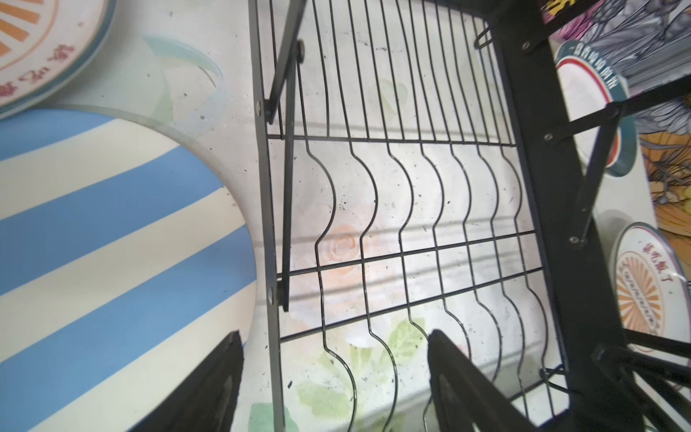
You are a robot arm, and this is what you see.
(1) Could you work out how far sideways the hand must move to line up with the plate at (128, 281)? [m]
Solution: left: 0.12
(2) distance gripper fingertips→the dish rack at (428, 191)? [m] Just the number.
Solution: 0.18
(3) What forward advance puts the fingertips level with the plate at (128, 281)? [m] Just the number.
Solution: 0.05
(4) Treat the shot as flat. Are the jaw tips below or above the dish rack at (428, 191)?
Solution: below
